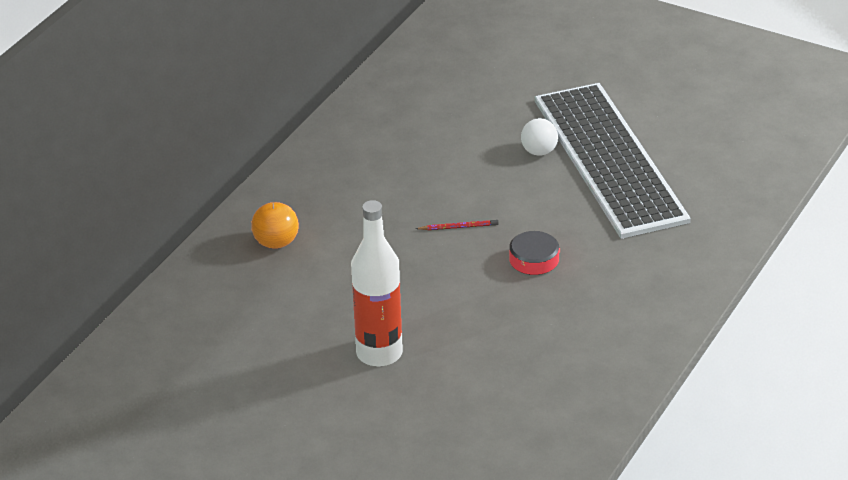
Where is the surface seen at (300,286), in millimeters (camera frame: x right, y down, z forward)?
(-209, 79, 3830)

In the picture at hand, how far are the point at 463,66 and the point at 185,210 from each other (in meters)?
0.646

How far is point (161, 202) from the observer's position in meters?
3.944

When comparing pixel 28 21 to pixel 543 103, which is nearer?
pixel 543 103

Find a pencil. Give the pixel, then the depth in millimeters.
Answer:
[459, 225], 3936 millimeters

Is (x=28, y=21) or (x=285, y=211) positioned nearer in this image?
(x=285, y=211)

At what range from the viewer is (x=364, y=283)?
11.691ft

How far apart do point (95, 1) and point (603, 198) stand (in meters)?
0.975

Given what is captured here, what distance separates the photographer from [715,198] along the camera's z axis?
3.990 metres

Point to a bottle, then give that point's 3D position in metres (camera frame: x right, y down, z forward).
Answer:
(376,293), at (-0.075, 0.085, 3.571)

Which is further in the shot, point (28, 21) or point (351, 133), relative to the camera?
point (28, 21)

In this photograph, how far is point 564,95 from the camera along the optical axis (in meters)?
4.214

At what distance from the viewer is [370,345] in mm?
3643

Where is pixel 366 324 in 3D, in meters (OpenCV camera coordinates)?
(-0.092, 0.135, 3.618)

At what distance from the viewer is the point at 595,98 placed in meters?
4.209

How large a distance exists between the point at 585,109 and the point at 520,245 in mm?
437

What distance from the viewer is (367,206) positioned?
138.15 inches

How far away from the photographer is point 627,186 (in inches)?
157.27

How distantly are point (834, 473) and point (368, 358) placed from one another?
1.479 m
